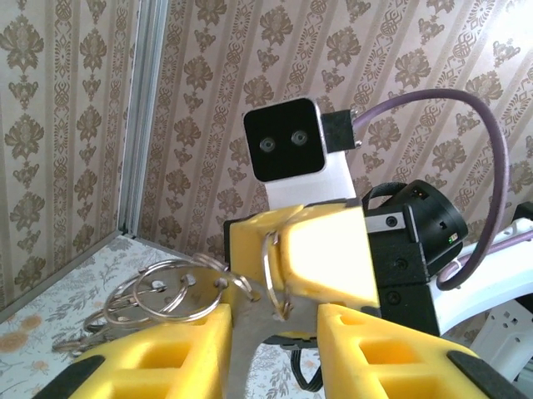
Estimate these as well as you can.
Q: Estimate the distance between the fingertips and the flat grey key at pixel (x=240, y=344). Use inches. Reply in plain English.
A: Straight-line range from the fingertips to the flat grey key at pixel (x=240, y=344): 0.7 in.
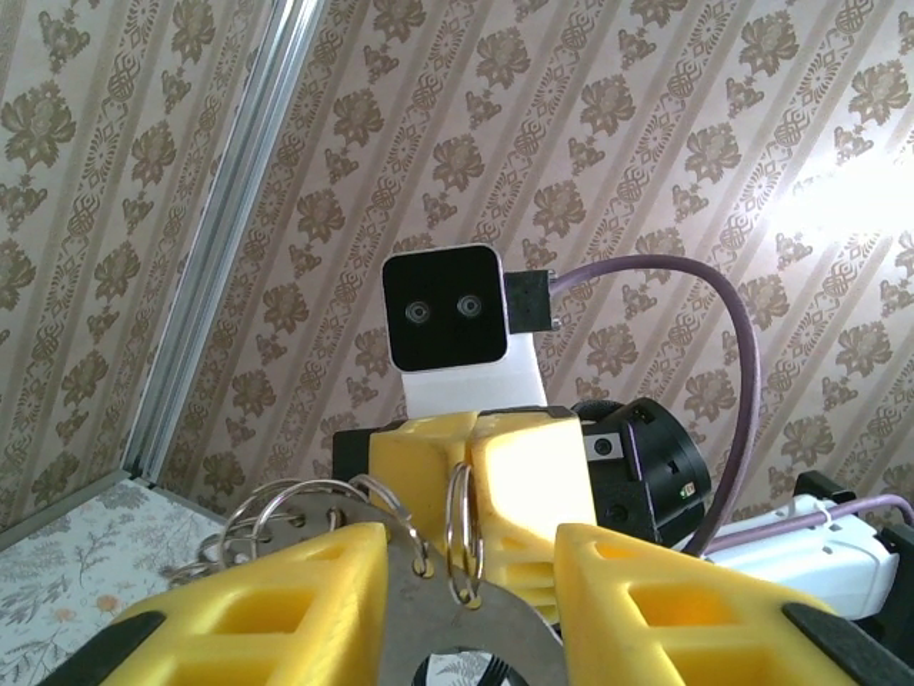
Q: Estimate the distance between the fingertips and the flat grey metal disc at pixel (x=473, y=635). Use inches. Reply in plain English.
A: Straight-line range from the fingertips to the flat grey metal disc at pixel (x=473, y=635): 1.6 in.
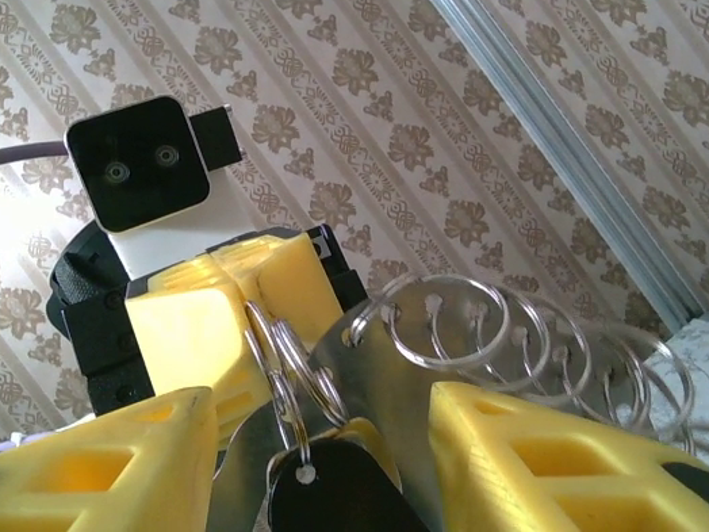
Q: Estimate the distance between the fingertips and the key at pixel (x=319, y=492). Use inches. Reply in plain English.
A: Straight-line range from the fingertips to the key at pixel (x=319, y=492): 0.6 in.
